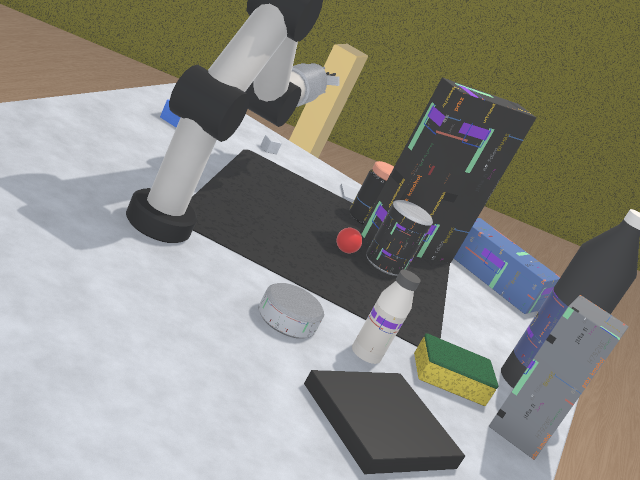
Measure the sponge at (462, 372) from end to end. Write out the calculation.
True span ≈ 12.4 cm
Opposite edges: (414, 352), (497, 387)
Span in the image = √((497 - 414)² + (387 - 352)²) = 90 px
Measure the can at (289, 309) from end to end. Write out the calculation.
True span ≈ 8.2 cm
Opposite edges: (263, 296), (318, 324)
Span in the image = √((318 - 263)² + (324 - 296)²) = 62 px
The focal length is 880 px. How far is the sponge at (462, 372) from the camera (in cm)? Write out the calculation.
Distance = focal length · true span / span in the image = 880 · 12.4 / 90 = 121.2 cm
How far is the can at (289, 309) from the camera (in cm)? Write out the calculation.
Distance = focal length · true span / span in the image = 880 · 8.2 / 62 = 116.4 cm
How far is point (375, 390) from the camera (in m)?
1.095
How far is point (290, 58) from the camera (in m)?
1.323
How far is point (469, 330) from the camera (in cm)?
143.5
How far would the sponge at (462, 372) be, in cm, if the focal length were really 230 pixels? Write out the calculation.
Distance = focal length · true span / span in the image = 230 · 12.4 / 90 = 31.7 cm
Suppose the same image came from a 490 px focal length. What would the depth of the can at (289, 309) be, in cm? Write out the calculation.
Distance = focal length · true span / span in the image = 490 · 8.2 / 62 = 64.8 cm
